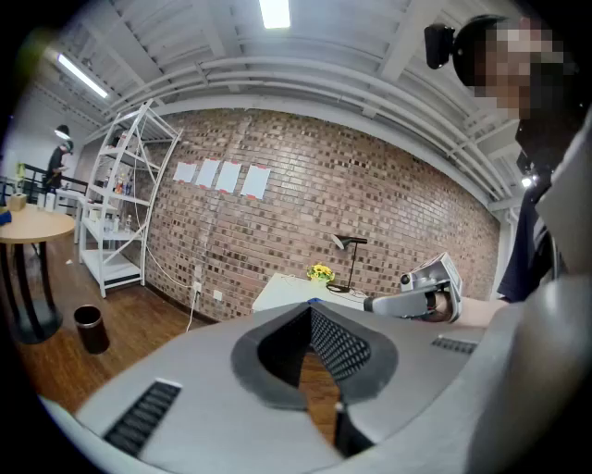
- What's the camera depth reading for the table seen at (282, 294)?
- 77.9 centimeters.
- What's the 3D distance point (326, 263) to the table seen at (282, 294)?
- 54.4 centimeters.
- What distance is there between point (401, 255) and point (250, 165)?
- 173.3 centimeters.
- Report the depth value at point (203, 308).
- 111.3 centimeters.
- depth of point (250, 165)
- 119.2 centimeters.
